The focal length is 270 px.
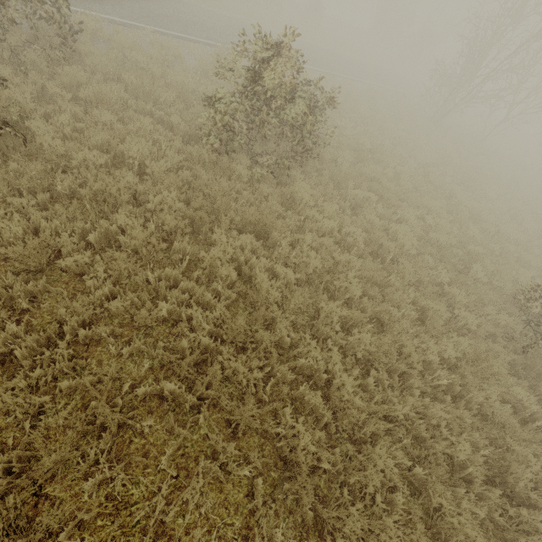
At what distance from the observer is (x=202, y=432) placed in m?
3.38

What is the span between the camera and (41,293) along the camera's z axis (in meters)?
3.68

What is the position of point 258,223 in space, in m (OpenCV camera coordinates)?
(-0.27, -1.06, 5.99)

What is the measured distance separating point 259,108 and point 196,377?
594 centimetres

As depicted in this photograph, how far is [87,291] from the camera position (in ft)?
12.8

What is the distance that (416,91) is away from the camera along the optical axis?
2892cm

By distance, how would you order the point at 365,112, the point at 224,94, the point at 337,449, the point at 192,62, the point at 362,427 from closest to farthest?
the point at 337,449, the point at 362,427, the point at 224,94, the point at 192,62, the point at 365,112

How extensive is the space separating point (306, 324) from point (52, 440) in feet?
12.2

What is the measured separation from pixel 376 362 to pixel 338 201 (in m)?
4.80

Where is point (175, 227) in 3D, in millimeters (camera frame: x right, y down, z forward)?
(-1851, -847, 5266)

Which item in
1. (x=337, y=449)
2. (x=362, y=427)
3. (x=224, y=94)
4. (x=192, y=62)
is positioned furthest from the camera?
(x=192, y=62)

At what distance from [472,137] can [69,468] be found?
29.1m

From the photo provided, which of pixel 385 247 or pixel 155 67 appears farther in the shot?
pixel 155 67

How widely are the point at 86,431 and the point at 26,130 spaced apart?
6084 mm

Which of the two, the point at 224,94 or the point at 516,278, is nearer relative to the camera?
the point at 224,94

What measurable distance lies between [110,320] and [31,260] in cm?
134

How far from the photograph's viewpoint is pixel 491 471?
425cm

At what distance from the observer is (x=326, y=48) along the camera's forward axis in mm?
25969

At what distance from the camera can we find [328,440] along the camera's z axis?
3.84m

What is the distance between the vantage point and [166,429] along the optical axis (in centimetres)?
327

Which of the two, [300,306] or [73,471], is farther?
[300,306]
